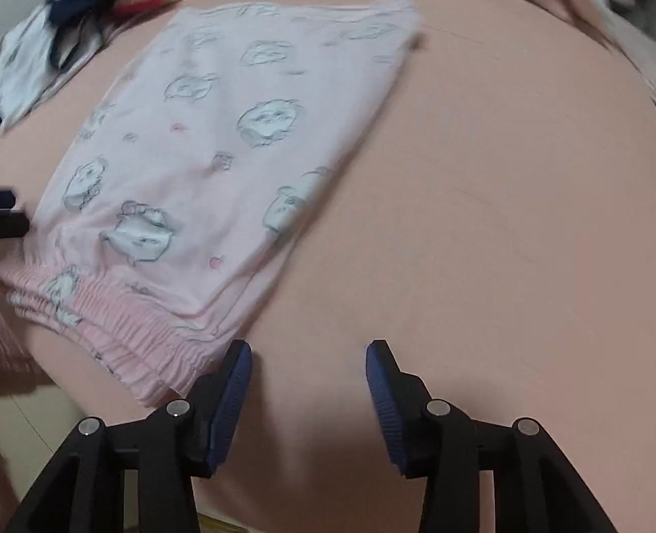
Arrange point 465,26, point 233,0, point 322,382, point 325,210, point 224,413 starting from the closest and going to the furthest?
1. point 224,413
2. point 322,382
3. point 325,210
4. point 465,26
5. point 233,0

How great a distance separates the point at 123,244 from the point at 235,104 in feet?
0.316

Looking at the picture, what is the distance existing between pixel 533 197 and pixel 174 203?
0.558 feet

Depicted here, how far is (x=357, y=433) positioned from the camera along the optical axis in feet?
0.333

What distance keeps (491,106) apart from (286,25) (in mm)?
166

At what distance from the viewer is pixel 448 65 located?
17.3cm

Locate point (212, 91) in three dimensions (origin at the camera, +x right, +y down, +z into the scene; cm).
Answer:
(-6.8, -10.6, 16.0)

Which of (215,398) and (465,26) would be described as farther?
(465,26)

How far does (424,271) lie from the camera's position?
0.121 m

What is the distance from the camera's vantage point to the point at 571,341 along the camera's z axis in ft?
0.339

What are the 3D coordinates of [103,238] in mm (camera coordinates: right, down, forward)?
(-105, -13, 121)

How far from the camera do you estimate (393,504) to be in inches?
3.48

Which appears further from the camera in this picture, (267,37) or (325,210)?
(267,37)

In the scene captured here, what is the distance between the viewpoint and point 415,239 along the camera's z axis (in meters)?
0.126

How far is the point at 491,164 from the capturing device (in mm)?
137

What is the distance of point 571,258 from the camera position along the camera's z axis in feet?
0.380

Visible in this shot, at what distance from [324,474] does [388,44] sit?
0.793 ft

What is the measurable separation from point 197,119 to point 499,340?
7.14 inches

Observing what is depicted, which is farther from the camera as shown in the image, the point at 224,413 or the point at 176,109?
the point at 176,109

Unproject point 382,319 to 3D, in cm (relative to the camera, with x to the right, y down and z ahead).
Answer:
(2.0, 2.0, 11.6)

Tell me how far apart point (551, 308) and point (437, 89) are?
0.445 feet

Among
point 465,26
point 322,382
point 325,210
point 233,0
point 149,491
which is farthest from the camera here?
point 233,0

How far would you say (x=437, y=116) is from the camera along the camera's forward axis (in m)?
0.151
